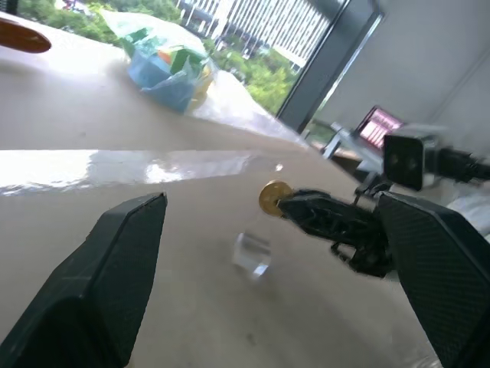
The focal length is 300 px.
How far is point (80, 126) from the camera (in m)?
0.31
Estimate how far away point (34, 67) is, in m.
0.36
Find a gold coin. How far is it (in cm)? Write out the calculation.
Location: (272, 196)
Endpoints: (268, 214), (280, 181)
Span in the image = √((280 − 268)² + (214 − 181)²) = 35 px
True span ≈ 3.0 cm
Depth = focal length × true span / span in the image = 300 × 3.0 / 35 = 25.7 cm
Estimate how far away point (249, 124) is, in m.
0.64
